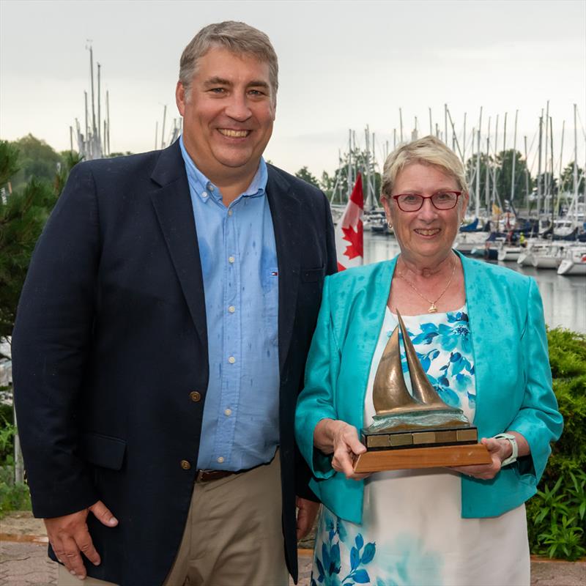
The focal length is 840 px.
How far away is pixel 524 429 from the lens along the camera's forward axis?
2.70 meters

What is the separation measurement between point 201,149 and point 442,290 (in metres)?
0.96

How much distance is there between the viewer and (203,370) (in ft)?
8.68

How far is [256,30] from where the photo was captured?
2824mm

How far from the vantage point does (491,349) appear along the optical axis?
274 centimetres

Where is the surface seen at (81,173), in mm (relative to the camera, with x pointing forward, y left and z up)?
(2703, 681, 386)

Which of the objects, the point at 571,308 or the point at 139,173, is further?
the point at 571,308

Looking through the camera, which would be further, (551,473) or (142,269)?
(551,473)

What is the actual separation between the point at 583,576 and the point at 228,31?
341 centimetres

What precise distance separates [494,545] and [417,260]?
38.7 inches

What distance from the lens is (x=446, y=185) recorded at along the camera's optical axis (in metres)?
2.79

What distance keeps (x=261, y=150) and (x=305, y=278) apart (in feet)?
1.54

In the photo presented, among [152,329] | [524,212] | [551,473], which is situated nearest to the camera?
[152,329]

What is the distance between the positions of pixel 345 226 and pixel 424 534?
468 cm

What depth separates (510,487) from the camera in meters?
2.76

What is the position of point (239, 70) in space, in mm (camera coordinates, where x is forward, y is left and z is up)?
(2754, 174, 729)

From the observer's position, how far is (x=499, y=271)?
2920 millimetres

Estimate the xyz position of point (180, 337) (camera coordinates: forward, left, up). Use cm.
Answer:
(265, 35, -14)

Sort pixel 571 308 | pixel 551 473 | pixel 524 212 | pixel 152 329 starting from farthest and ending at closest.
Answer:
pixel 524 212 > pixel 571 308 > pixel 551 473 > pixel 152 329

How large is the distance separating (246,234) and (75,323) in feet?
2.11

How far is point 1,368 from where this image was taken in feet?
52.6

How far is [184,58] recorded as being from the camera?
285cm
